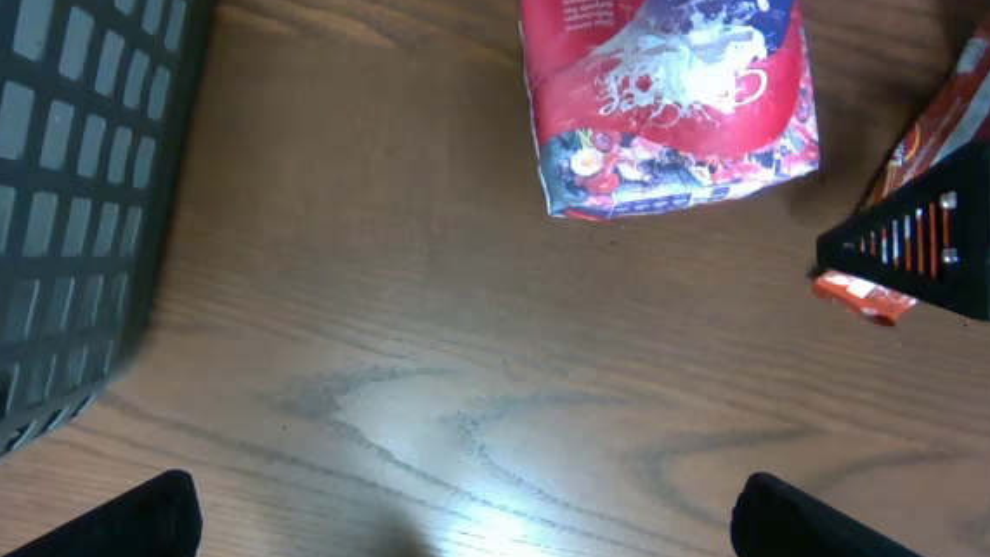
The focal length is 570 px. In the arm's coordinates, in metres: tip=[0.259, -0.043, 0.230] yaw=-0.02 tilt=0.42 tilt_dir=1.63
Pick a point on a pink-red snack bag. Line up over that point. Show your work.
Pink-red snack bag: at (671, 77)
Going straight down, the gripper lands at: (472, 348)
Gap right in the image ≈ 0.092 m
Gap up in the image ≈ 0.136 m
Image right, in the arm's axes = (cos(yaw), sin(yaw)) = (cos(-0.02), sin(-0.02)) = (1.000, -0.020)
Image up, in the arm's axes = (-sin(yaw), cos(yaw)) = (0.020, 1.000)
Move = gap right * image right + gap up * image up = 0.092 * (1.000, -0.020) + 0.136 * (0.020, 1.000) = (0.095, 0.134) m
New position = tip + move = (0.259, -0.043) + (0.095, 0.134) = (0.354, 0.091) m
Length of the move = sqrt(0.095^2 + 0.134^2) = 0.164 m
Lined up before the move (within 0.02 m)? 0.164 >= 0.02, so no
